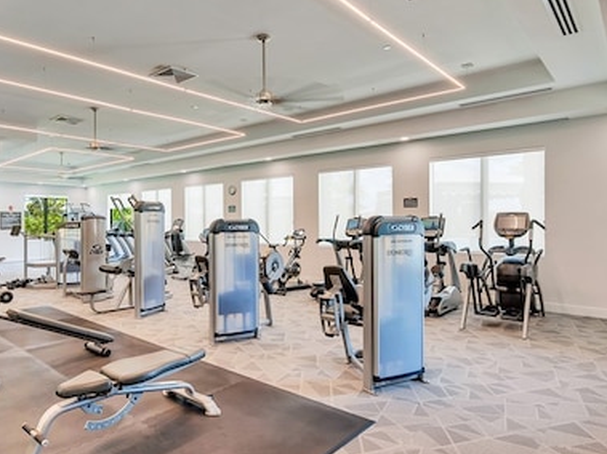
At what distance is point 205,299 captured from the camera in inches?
235

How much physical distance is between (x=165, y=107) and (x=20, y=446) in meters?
6.29

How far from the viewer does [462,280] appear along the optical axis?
8.61 meters

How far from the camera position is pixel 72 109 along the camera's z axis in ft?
24.1

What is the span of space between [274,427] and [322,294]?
1623mm

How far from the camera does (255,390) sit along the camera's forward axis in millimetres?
3746

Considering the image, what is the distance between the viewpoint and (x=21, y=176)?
581 inches

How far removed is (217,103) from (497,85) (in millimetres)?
4293

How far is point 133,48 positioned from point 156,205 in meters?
2.39

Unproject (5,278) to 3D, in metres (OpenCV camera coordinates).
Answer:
(-7.86, 1.38, 10.34)

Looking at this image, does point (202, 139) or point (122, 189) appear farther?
point (122, 189)

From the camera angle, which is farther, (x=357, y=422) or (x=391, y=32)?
(x=391, y=32)

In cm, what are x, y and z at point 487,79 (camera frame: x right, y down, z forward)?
(254, -213, 685)

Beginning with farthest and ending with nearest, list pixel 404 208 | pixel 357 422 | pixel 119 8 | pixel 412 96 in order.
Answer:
pixel 404 208
pixel 412 96
pixel 119 8
pixel 357 422

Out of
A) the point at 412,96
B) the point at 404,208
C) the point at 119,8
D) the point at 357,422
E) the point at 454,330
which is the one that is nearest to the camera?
the point at 357,422

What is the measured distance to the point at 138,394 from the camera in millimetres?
2849

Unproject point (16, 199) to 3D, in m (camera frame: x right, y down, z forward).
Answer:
(-11.71, -1.16, 16.06)

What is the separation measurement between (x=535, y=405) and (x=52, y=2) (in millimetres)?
5464

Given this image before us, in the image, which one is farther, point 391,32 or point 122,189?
point 122,189

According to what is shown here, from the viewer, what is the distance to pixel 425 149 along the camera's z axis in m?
8.84

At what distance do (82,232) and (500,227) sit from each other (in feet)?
22.5

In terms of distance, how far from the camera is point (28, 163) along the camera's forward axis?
12514 millimetres

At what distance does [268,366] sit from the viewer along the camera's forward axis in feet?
14.4
